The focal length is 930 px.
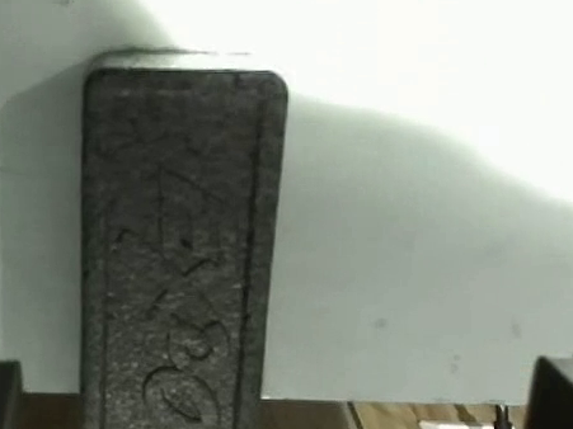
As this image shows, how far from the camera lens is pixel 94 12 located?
0.245 m

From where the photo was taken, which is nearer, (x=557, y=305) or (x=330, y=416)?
(x=557, y=305)

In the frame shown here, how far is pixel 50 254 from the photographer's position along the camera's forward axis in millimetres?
260

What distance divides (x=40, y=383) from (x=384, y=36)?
5.45 inches

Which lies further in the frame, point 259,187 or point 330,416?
point 330,416

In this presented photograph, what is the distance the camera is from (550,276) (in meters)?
0.274

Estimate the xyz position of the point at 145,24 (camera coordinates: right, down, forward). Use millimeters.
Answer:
(-37, -50, 247)

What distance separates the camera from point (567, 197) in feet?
0.882

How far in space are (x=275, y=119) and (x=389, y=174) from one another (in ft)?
0.153

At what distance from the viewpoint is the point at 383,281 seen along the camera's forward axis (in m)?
0.270

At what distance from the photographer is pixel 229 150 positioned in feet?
0.753

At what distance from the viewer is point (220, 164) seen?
0.230 m

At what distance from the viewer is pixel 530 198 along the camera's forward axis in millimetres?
268

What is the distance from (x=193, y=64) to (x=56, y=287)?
0.078m

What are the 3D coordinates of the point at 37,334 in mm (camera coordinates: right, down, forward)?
(-73, 35, 266)

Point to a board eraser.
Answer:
[183, 284]
